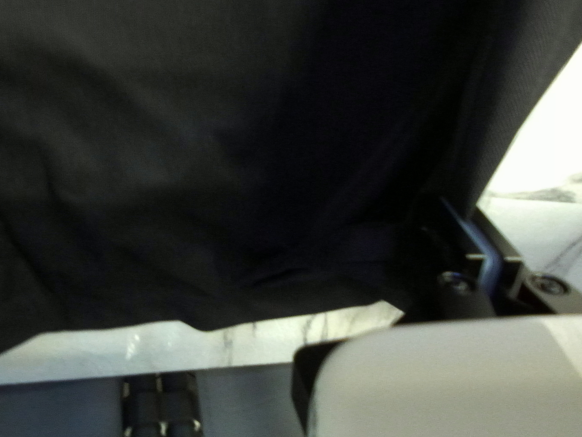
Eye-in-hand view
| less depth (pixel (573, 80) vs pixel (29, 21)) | pixel (29, 21) |
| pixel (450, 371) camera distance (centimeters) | 7 |
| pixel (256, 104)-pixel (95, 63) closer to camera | pixel (95, 63) |
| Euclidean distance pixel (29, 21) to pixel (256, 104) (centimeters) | 8 |
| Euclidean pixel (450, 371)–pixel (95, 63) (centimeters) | 14 |
